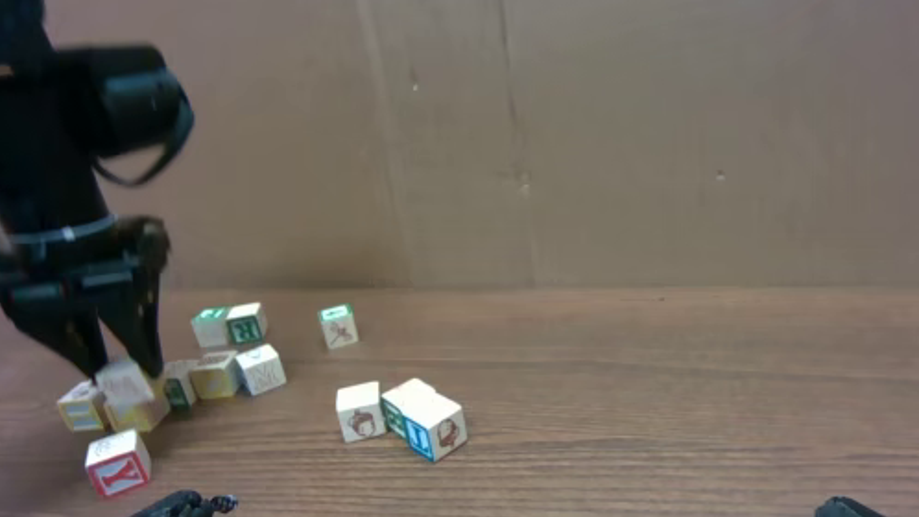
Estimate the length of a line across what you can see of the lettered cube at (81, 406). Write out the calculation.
Physical span ~ 4.0 cm
Edges: (79, 383), (84, 431)
Apparent span = sqrt((84 - 79)**2 + (431 - 383)**2) = 48 px
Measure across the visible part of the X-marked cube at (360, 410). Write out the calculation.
Physical span ~ 3.7 cm
Edges: (355, 387), (366, 437)
Apparent span = sqrt((366 - 355)**2 + (437 - 387)**2) = 51 px
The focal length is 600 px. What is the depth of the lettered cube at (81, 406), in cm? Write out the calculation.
Distance from the camera = focal length * physical span / apparent span = 600 * 4.0 / 48 = 50.0 cm
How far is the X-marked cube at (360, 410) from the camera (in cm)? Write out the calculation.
Distance from the camera = focal length * physical span / apparent span = 600 * 3.7 / 51 = 43.5 cm
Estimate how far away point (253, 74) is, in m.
0.64
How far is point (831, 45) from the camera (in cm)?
49.5
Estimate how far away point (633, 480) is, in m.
0.37
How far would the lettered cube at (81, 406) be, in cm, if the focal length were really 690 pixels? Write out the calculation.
Distance from the camera = focal length * physical span / apparent span = 690 * 4.0 / 48 = 57.5 cm
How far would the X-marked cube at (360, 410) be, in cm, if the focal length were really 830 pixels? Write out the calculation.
Distance from the camera = focal length * physical span / apparent span = 830 * 3.7 / 51 = 60.2 cm
